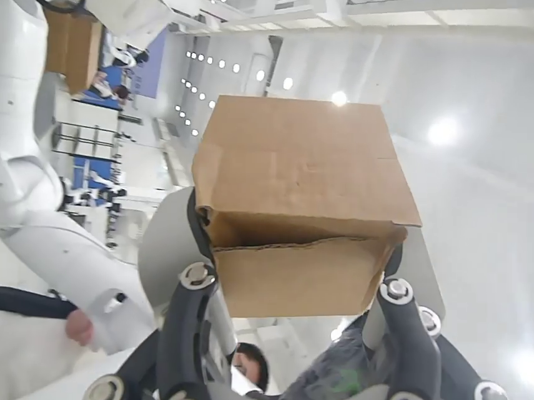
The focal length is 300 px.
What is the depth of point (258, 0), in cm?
706.9
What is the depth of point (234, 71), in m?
8.35
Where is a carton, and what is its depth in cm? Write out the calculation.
Pixel: (301, 194)
Opposite edges: (195, 207), (415, 203)
Apparent size = sqrt((415 - 195)^2 + (207 - 203)^2) = 220 px
Real size ≈ 7.4 cm
Distance from the camera = focal length * real size / apparent size = 300 * 7.4 / 220 = 10.1 cm
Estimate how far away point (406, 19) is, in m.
6.10
